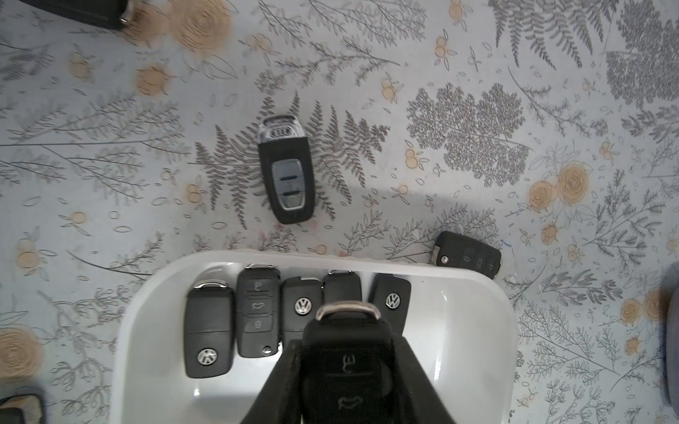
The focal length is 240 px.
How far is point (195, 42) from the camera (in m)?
0.180
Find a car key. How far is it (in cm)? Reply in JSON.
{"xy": [347, 366], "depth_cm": 7.9}
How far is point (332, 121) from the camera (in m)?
0.201
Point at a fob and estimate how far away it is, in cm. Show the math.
Location: (341, 290)
Opposite edges: (323, 288), (360, 285)
Apparent size = √((360 − 323)² + (288 − 285)²) = 37 px
Physical size ≈ 3.0 cm
Distance from the camera = focal length × physical size ÷ apparent size = 240 × 3.0 ÷ 37 = 19.5 cm
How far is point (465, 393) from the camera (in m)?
0.209
